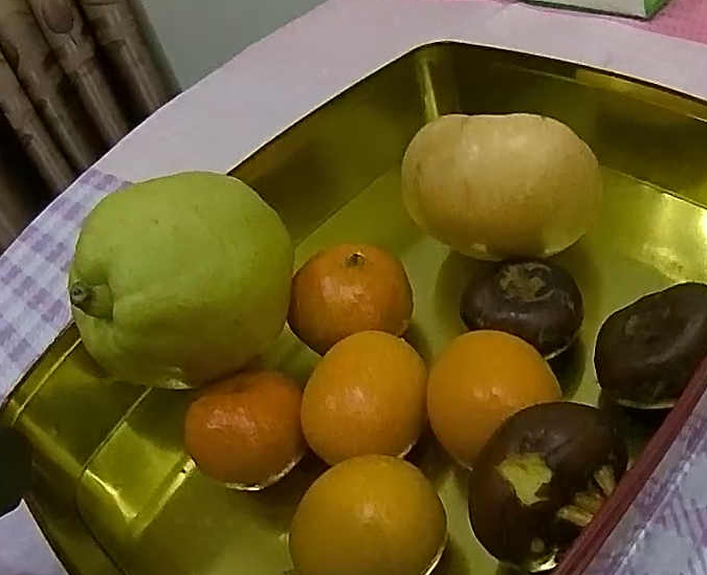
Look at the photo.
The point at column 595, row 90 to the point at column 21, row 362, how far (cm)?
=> 28.4 centimeters.
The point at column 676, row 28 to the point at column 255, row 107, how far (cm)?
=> 25.7 centimeters.
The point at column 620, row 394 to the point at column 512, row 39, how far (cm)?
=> 27.8 centimeters.
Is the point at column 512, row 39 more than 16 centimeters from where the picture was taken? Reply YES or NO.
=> YES.
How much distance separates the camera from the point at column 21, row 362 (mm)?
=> 296 millimeters.
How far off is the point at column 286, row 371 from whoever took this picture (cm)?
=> 21.2 centimeters.
